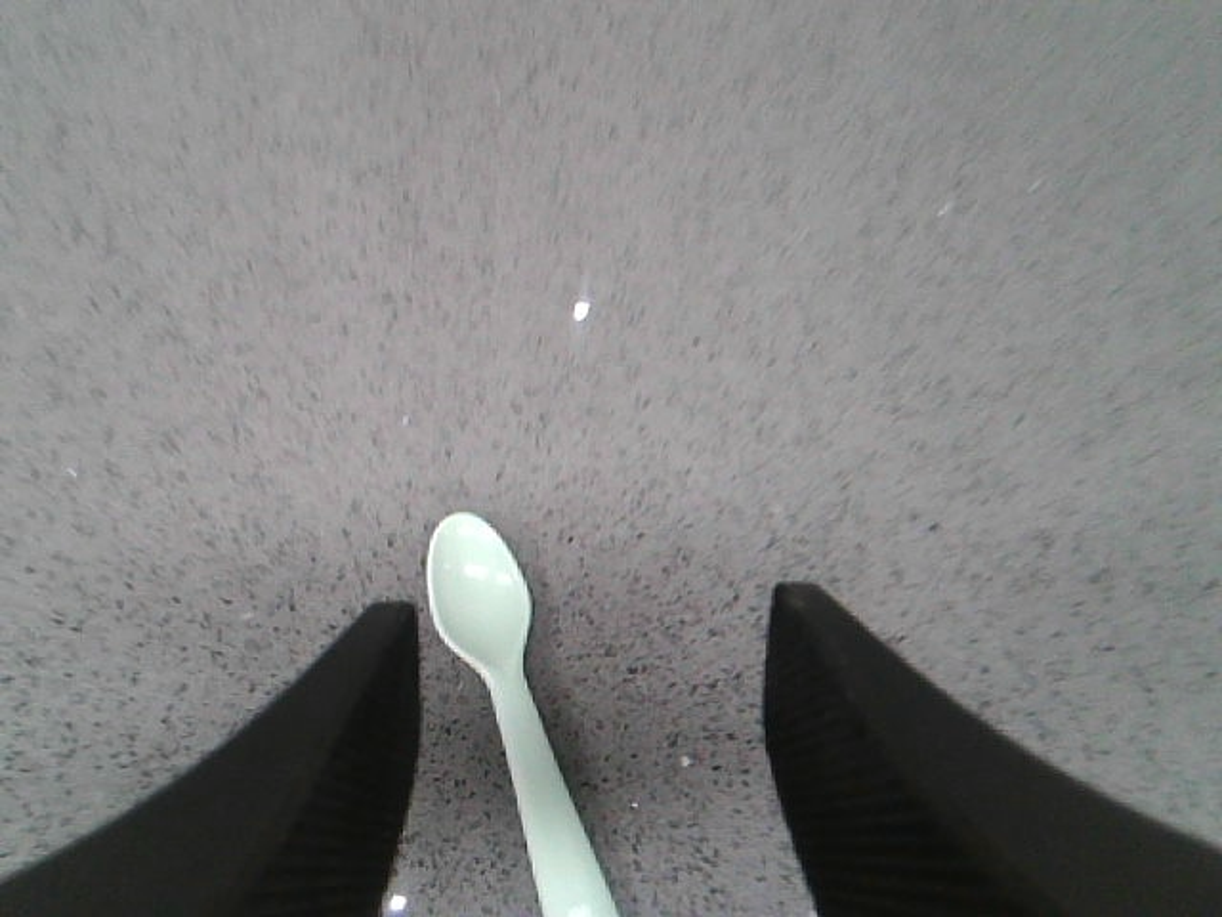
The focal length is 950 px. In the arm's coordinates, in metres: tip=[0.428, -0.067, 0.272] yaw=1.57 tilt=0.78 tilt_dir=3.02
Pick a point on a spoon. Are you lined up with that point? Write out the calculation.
Spoon: pixel (478, 583)
Where the gripper would land if it went straight down: (503, 753)
Gap right in the image ≈ -0.011 m
Gap up in the image ≈ 0.054 m
Image right, in the arm's axes = (cos(yaw), sin(yaw)) = (cos(1.57), sin(1.57)) = (0.001, 1.000)
Image up, in the arm's axes = (-sin(yaw), cos(yaw)) = (-1.000, 0.001)
Move = gap right × image right + gap up × image up = -0.011 × (0.001, 1.000) + 0.054 × (-1.000, 0.001) = (-0.054, -0.011) m
Target = tip + move = (0.428, -0.067) + (-0.054, -0.011) = (0.374, -0.078) m
Distance to move = √((-0.054)² + (-0.011)²) = 0.055 m
Lined up (within 0.02 m)? 0.055 ≥ 0.02, so no
